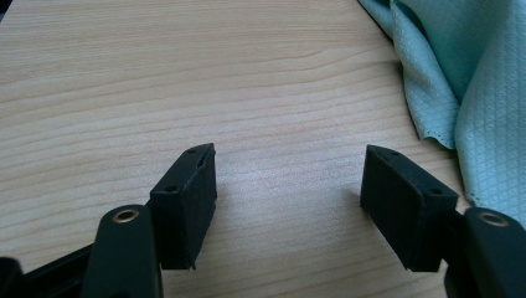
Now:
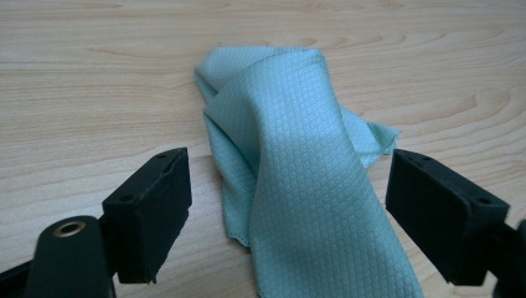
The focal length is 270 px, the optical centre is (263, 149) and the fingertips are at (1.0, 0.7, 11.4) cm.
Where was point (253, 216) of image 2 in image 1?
[462, 112]
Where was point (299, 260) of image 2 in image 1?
out of view
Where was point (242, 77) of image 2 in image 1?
out of view
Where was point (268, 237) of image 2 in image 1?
[488, 133]
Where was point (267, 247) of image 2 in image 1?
[486, 144]
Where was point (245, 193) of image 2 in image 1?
[445, 88]
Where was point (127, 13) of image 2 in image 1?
out of view
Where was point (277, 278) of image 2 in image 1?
[499, 183]
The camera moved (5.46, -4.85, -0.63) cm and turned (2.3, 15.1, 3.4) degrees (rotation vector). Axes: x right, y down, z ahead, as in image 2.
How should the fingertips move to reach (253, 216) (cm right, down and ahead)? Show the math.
Match in image 1: (462, 112)
Lens distortion: small
Without the rotation = (462, 112) rotated by (-2.3, -15.1, -3.4) degrees = (366, 119)
Shift in x = 366 - 253 = 113 px
Pixels from centre = 366 - 263 = 103 px
Depth = (focal length · move right - pixels from centre · move ahead) / shift = (270 · 5.46 - 103 · (-0.63)) / 113 = (1474.2 - (-64.89)) / 113 = 1539.09 / 113 = 13.6 cm
Right of the camera = (x - centre x) · depth / focal length = (253 - 263) · 13.6 / 270 = -0.5 cm
Down from the camera = (y - centre y) · depth / focal length = (216 - 149) · 13.6 / 270 = 3.4 cm
From the fingertips = (right, down, depth) - fingertips = (-0.5, 3.4, 13.6) - (1.0, 0.7, 11.4) = (-1.5, 2.7, 2.2) cm
Between the fingers? no
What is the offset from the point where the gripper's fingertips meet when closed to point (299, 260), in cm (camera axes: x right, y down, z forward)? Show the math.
Match in image 1: out of view, so can't triangulate
Depth ≈ 12.4 cm
Right of the camera = (x - centre x) · depth / focal length = (299 - 263) · 12.4 / 270 = 1.7 cm
Down from the camera = (y - centre y) · depth / focal length = (260 - 149) · 12.4 / 270 = 5.1 cm
From the fingertips = (right, down, depth) - fingertips = (1.7, 5.1, 12.4) - (1.0, 0.7, 11.4) = (0.7, 4.4, 1.0) cm
Between the fingers? no
